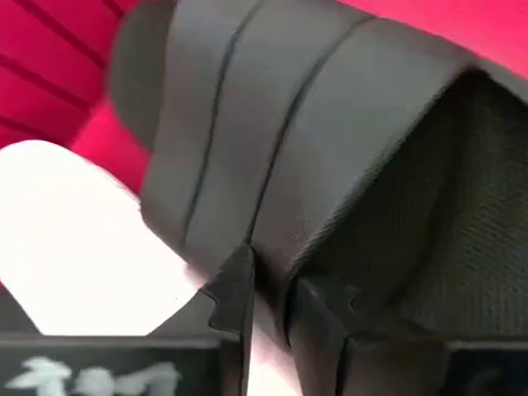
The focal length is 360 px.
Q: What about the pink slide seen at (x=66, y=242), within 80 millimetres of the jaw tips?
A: No.
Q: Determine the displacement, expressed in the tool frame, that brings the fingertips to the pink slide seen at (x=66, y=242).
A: 89 millimetres left, 23 millimetres down, 54 millimetres forward.
